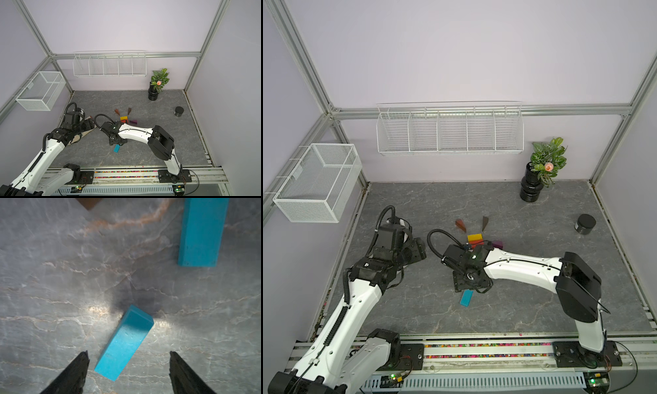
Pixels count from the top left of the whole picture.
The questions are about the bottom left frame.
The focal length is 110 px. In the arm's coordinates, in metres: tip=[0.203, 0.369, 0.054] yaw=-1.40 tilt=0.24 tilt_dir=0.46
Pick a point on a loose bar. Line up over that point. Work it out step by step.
Loose bar: at (123, 336)
Spot straight below the gripper: (129, 340)
Offset right in the image ≈ -0.006 m
Offset up in the image ≈ 0.004 m
Image right, in the arm's axes = (cos(yaw), sin(yaw)) = (cos(-1.40), sin(-1.40)) = (0.170, -0.985)
Image up, in the arm's axes = (-sin(yaw), cos(yaw)) = (0.985, 0.170)
Move = offset right * image right + offset up * image up = -0.006 * (0.170, -0.985) + 0.004 * (0.985, 0.170) = (0.003, 0.007) m
Goal = tip + move = (0.203, 0.369) + (0.003, 0.007) = (0.206, 0.376) m
Length of the move = sqrt(0.003^2 + 0.007^2) = 0.008 m
Already lined up (within 0.02 m)? 0.008 < 0.02, so yes
